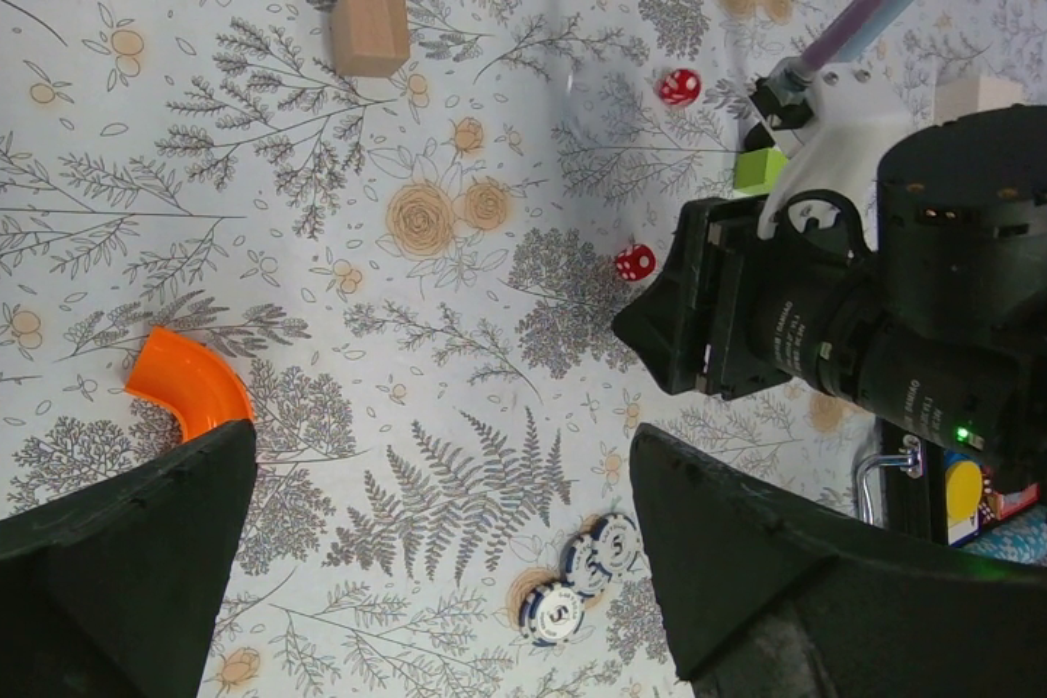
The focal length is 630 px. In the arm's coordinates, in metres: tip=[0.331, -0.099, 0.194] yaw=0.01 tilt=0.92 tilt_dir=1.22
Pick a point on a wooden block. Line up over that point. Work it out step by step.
Wooden block: pixel (359, 29)
Going straight down, the gripper lands at: (287, 381)
Error right in the picture ≈ 0.027 m
Error up in the picture ≈ 0.165 m
Picture right, in the arm's axes = (cos(yaw), sin(yaw)) = (cos(0.01), sin(0.01)) = (1.000, 0.010)
Picture up, in the arm's axes = (-sin(yaw), cos(yaw)) = (-0.010, 1.000)
Move = error right · picture right + error up · picture up = 0.027 · (1.000, 0.010) + 0.165 · (-0.010, 1.000) = (0.025, 0.165) m
Goal = tip + move = (0.331, -0.099) + (0.025, 0.165) = (0.356, 0.066) m
Length of the move = √(0.025² + 0.165²) = 0.167 m
Lined up before moving (within 0.02 m)? 0.167 ≥ 0.02, so no
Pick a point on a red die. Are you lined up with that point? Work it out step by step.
Red die: pixel (634, 262)
Going straight down, the gripper lands at: (287, 381)
Error right in the picture ≈ 0.209 m
Error up in the picture ≈ 0.069 m
Picture right, in the arm's axes = (cos(yaw), sin(yaw)) = (cos(0.01), sin(0.01)) = (1.000, 0.010)
Picture up, in the arm's axes = (-sin(yaw), cos(yaw)) = (-0.010, 1.000)
Move = error right · picture right + error up · picture up = 0.209 · (1.000, 0.010) + 0.069 · (-0.010, 1.000) = (0.208, 0.071) m
Goal = tip + move = (0.331, -0.099) + (0.208, 0.071) = (0.539, -0.028) m
Length of the move = √(0.208² + 0.071²) = 0.220 m
Lined up (within 0.02 m)? 0.220 ≥ 0.02, so no
